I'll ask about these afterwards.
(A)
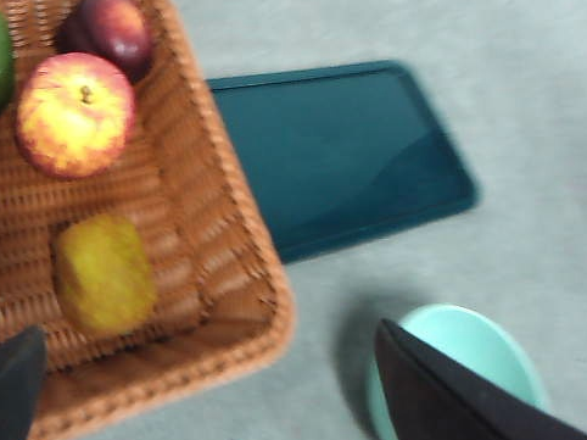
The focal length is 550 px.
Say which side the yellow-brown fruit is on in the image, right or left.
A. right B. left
B
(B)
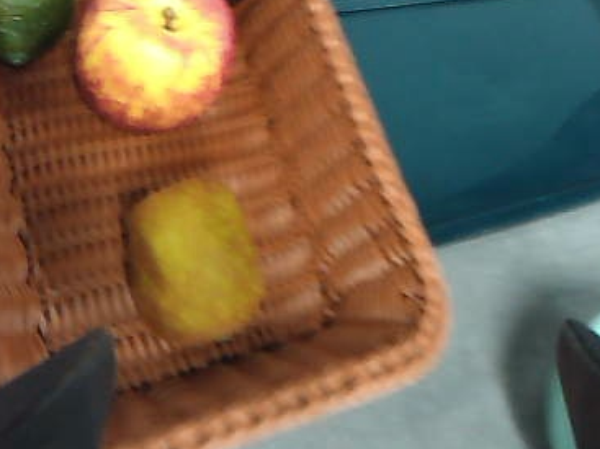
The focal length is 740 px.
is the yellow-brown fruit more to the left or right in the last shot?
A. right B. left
B
